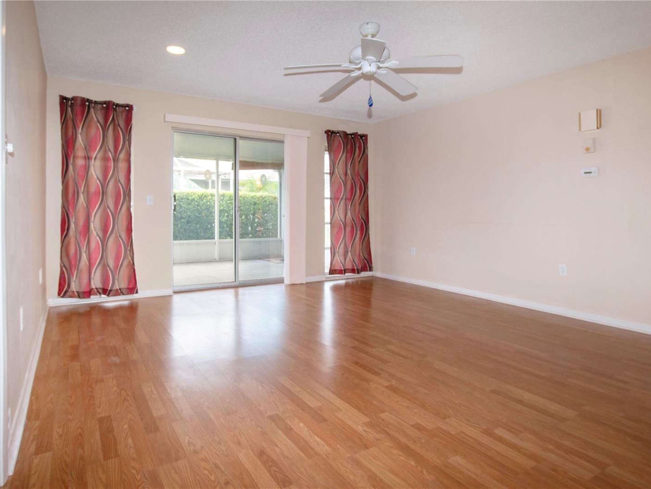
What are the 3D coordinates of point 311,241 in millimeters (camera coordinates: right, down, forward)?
(-211, -50, 6466)

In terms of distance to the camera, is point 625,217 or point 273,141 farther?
point 273,141

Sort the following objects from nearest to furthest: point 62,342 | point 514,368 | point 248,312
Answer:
point 514,368 → point 62,342 → point 248,312

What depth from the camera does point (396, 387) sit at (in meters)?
2.51

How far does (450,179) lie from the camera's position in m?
5.59

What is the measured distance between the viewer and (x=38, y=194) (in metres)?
3.72

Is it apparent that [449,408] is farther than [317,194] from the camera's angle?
No

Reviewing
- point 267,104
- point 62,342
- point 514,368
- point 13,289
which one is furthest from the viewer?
point 267,104

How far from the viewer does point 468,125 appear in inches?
209

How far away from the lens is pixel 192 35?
356 centimetres

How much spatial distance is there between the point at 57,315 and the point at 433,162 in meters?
4.87

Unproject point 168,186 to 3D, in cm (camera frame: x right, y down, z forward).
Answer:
(-197, -73, 528)

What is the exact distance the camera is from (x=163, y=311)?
14.5 ft

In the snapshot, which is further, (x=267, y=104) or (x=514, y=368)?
(x=267, y=104)

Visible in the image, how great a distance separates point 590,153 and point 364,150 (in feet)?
11.3

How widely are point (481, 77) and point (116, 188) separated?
4.29m

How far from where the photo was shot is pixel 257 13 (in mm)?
3151

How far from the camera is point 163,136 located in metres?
5.22

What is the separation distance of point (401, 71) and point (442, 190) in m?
2.23

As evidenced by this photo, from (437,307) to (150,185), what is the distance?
3.73 meters

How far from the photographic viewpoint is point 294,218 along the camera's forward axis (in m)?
6.24

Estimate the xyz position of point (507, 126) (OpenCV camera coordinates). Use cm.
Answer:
(213, -137, 484)

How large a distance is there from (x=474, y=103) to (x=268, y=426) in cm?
466
